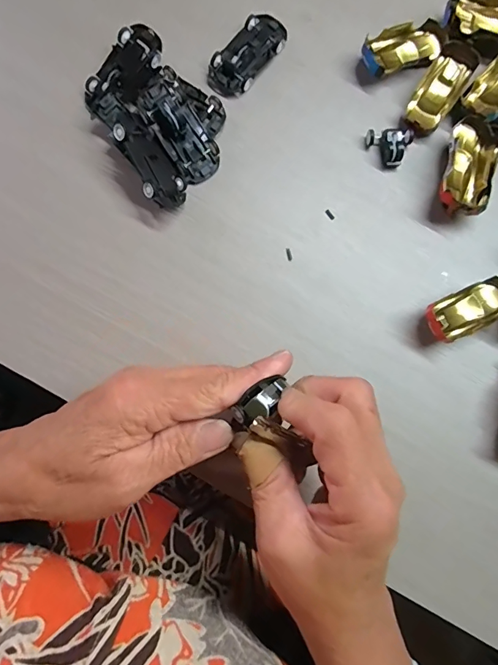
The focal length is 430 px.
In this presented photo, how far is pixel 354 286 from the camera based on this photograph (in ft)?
0.959

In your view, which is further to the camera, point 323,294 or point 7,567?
point 323,294

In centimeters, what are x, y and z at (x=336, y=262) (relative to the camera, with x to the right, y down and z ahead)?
(6.0, -4.8, 29.4)

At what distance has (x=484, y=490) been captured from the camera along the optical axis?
27.7 centimetres

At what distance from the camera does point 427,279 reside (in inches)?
11.64

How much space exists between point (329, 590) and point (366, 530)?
3.3 cm

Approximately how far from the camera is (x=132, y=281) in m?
0.291

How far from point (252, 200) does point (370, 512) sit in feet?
0.690

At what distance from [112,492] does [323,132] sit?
270 mm

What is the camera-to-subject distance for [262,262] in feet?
0.953

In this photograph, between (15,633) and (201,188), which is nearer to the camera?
(15,633)

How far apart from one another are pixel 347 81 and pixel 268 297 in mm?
172

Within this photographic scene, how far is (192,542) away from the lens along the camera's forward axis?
0.290 metres

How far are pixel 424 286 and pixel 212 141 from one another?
0.578 ft

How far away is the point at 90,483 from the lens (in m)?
0.186

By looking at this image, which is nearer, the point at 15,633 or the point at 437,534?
the point at 15,633

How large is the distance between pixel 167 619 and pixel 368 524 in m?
0.117

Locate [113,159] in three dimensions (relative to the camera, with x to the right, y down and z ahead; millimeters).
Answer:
(-94, -119, 298)

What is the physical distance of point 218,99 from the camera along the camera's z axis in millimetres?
298

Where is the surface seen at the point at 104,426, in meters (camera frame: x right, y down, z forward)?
(-0.064, 0.041, 0.189)

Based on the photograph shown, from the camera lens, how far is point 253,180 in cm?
29.9

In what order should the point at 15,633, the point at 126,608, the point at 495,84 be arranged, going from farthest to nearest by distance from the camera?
1. the point at 495,84
2. the point at 126,608
3. the point at 15,633

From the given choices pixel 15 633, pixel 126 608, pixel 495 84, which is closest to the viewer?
pixel 15 633
